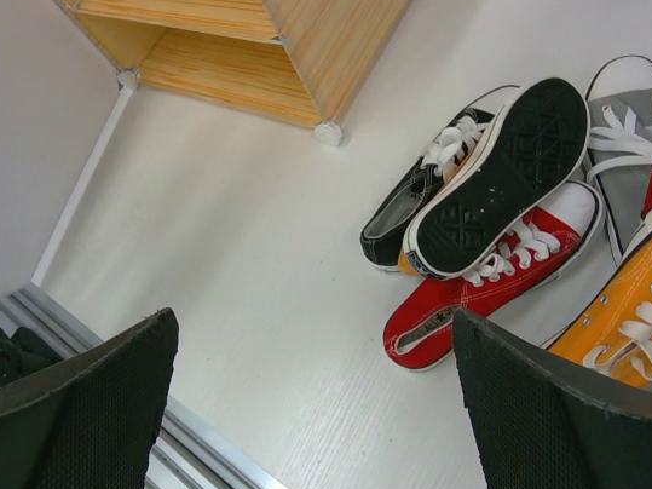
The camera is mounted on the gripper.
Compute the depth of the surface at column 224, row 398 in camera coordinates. 513 mm
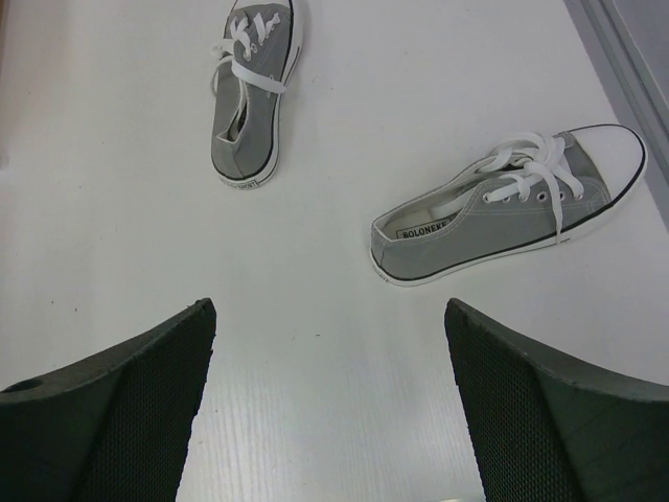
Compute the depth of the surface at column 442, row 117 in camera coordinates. 415 mm
